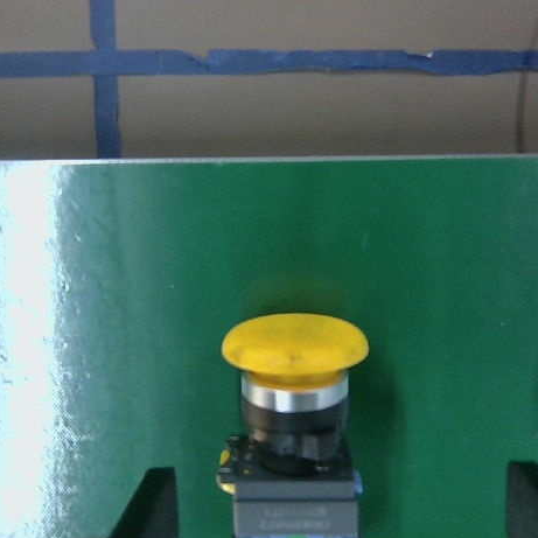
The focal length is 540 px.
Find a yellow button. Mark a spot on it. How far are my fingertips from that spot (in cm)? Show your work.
Where the fingertips would meet: pixel (337, 475), depth ≈ 16.0 cm
Yellow button: pixel (288, 350), depth ≈ 14.7 cm
Forward = object depth - fingertip depth = 14.7 - 16.0 = -1.3 cm
Right of the fingertips ≈ -1.4 cm
Down from the fingertips ≈ -3.9 cm
Straight-line distance = √(forward² + right² + down²) = √((-1.3)² + (-1.4)² + (-3.9)²) = 4.3 cm
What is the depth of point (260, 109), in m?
0.220
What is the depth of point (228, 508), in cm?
17.3
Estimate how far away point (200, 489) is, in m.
0.172
